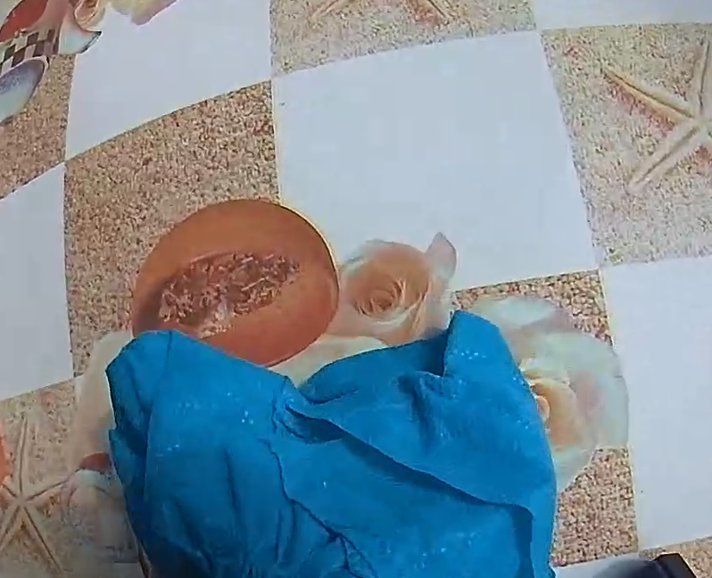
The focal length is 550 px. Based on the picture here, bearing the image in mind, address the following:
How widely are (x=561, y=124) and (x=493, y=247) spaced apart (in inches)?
1.32

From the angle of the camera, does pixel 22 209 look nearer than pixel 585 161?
No

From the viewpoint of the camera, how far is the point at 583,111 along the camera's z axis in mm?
114

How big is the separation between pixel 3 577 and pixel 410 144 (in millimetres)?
175

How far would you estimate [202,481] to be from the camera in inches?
3.32

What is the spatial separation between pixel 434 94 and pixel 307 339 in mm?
63

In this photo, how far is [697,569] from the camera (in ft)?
0.305

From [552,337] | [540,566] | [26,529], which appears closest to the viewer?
[540,566]

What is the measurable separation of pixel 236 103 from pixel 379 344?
7.2 centimetres

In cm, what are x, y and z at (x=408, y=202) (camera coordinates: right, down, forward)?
(1.1, -1.9, 12.0)

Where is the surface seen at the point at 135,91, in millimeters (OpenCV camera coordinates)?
(-64, -59, 143)

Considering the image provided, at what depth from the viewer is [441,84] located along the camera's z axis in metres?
0.123

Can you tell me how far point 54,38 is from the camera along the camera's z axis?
15.8 cm

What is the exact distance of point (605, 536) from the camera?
100mm

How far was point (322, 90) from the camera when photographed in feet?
0.423

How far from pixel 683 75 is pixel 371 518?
12.1 cm

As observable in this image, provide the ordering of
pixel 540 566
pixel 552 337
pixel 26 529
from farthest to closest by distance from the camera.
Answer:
1. pixel 26 529
2. pixel 552 337
3. pixel 540 566

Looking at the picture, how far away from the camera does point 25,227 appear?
146 millimetres

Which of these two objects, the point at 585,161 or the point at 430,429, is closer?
the point at 430,429

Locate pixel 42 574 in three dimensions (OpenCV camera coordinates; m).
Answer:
(-0.099, 0.077, 0.130)

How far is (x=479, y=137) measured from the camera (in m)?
0.119

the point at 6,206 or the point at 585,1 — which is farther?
the point at 6,206

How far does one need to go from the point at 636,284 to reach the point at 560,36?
0.210 ft
